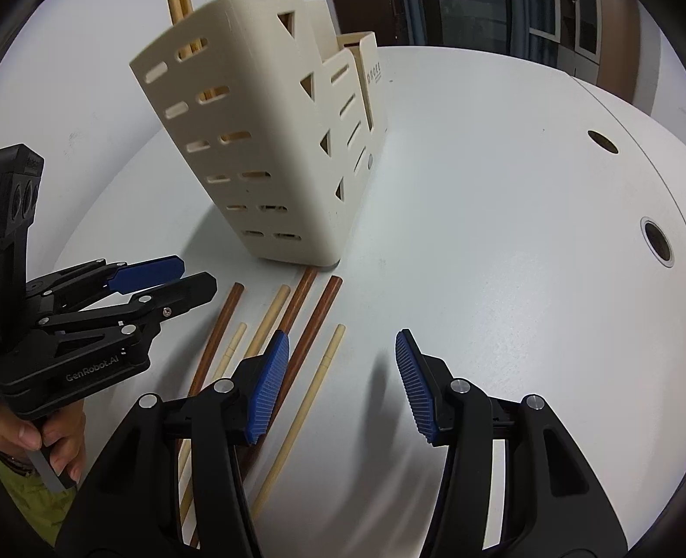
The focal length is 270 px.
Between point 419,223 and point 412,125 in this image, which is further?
point 412,125

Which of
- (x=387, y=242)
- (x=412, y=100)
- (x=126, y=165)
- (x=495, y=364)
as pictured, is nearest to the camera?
(x=495, y=364)

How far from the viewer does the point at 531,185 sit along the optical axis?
19.2 centimetres

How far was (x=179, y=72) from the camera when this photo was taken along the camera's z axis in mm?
67

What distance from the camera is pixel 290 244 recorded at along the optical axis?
168 millimetres

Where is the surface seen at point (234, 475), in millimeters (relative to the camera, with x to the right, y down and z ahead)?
(-27, 50, 50)

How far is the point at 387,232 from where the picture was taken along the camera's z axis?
0.197 m

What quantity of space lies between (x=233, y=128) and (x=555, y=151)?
0.330m

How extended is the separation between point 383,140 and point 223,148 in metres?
0.198

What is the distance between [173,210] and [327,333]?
287mm

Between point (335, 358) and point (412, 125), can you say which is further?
point (412, 125)

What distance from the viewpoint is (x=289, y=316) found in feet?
0.568

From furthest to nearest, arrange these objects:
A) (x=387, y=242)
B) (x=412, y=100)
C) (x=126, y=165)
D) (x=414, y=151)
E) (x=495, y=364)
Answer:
(x=126, y=165) → (x=412, y=100) → (x=414, y=151) → (x=387, y=242) → (x=495, y=364)

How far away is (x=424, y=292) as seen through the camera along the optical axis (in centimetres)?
16.5

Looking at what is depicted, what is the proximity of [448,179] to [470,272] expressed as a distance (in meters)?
0.098

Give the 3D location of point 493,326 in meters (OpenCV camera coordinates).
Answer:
(0.092, 0.030, 0.142)

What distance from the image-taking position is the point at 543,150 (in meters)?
0.214

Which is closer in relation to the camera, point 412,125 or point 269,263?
point 269,263

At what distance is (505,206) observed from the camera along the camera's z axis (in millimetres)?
186

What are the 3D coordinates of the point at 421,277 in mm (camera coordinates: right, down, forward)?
(52, -1, 172)

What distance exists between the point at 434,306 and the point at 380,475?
106 mm

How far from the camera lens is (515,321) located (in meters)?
0.140

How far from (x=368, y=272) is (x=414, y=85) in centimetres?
37.6
